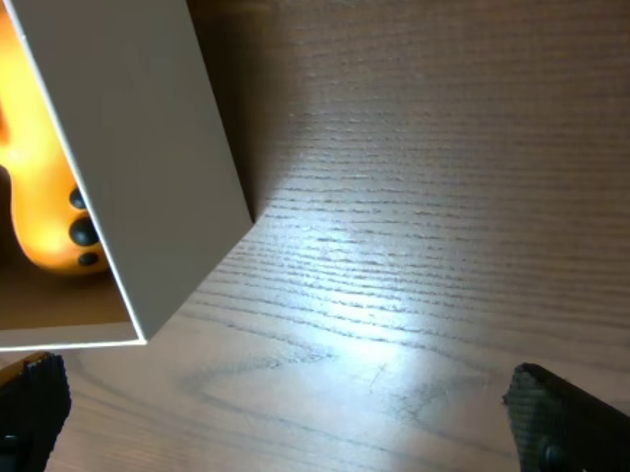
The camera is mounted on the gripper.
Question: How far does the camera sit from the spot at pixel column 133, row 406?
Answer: 33.2 cm.

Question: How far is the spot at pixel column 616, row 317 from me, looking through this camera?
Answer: 22.0 cm.

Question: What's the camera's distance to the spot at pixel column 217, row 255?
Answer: 21.4 cm.

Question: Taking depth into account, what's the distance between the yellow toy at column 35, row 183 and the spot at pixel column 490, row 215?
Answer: 19.8 cm.

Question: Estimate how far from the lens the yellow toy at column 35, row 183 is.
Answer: 19.1 cm.

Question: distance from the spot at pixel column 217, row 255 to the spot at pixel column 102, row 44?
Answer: 9.9 cm.

